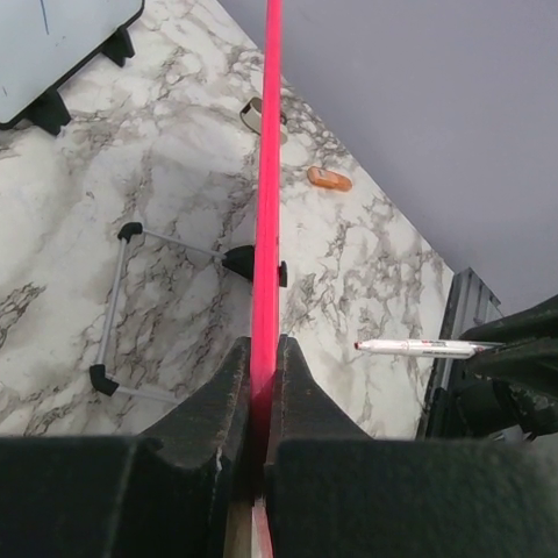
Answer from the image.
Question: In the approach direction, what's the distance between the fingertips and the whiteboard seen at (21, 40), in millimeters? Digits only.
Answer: 308

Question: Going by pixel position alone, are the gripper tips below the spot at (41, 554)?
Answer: no

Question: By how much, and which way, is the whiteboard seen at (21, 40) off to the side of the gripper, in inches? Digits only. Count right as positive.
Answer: -7.8

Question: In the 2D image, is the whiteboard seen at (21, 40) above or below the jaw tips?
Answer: above

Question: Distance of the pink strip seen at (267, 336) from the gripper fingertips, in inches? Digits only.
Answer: 1.1

